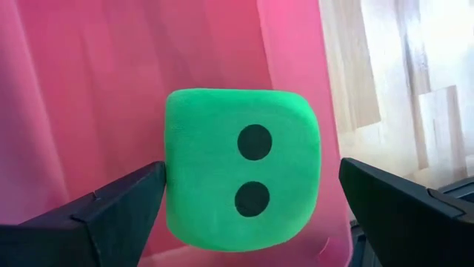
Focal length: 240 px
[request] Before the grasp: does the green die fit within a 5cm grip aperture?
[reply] No
